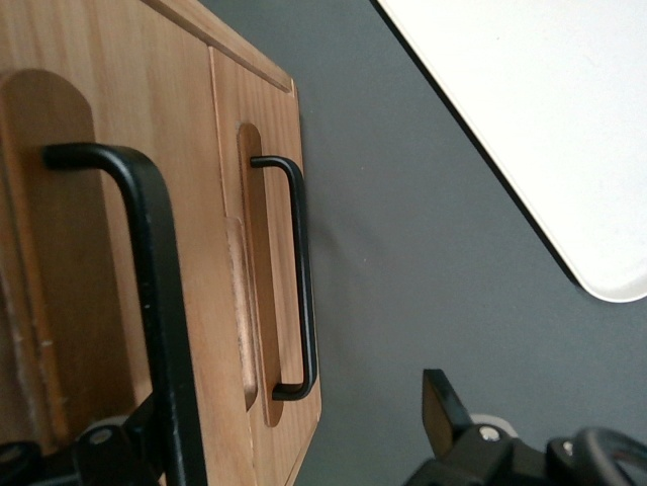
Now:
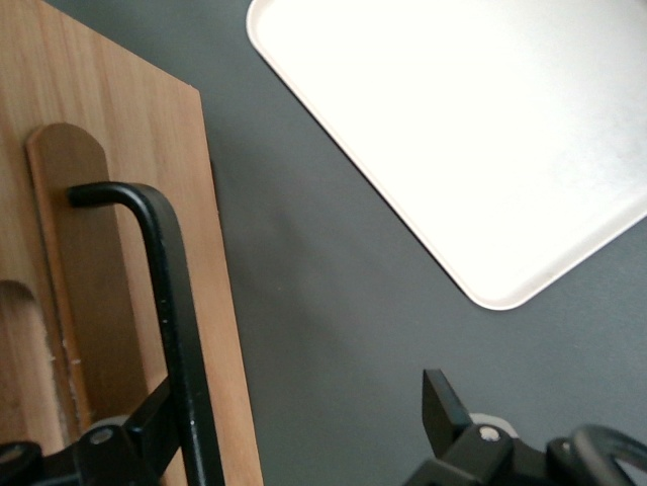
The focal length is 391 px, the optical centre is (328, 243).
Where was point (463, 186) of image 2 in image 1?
[590, 163]
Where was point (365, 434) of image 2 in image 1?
hidden
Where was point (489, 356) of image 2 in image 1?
[592, 350]
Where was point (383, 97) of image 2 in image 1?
[511, 55]
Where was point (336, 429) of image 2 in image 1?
[410, 411]
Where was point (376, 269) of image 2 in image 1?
[477, 247]
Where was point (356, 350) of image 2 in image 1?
[443, 331]
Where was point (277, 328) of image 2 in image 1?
[358, 301]
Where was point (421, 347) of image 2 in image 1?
[516, 334]
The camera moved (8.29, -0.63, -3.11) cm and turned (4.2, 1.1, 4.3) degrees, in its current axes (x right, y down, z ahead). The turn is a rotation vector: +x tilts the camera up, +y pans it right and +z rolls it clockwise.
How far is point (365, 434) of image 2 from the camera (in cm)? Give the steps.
Match in image 1: hidden, so can't triangulate
Estimated depth ≈ 41.3 cm
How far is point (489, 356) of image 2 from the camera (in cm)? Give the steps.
Match in image 1: (592, 350)
Lens distortion: small
With the camera's turn undone = (592, 350) rotated by (-4.2, -1.1, -4.3) degrees = (595, 360)
Parallax in x = 595 - 489 = 106 px
Pixels from centre = 595 - 328 = 267 px
Depth = (focal length · move right - pixels from centre · move ahead) / parallax = (391 · 8.29 - 267 · (-3.11)) / 106 = (3241.39 - (-830.37)) / 106 = 4071.76 / 106 = 38.4 cm
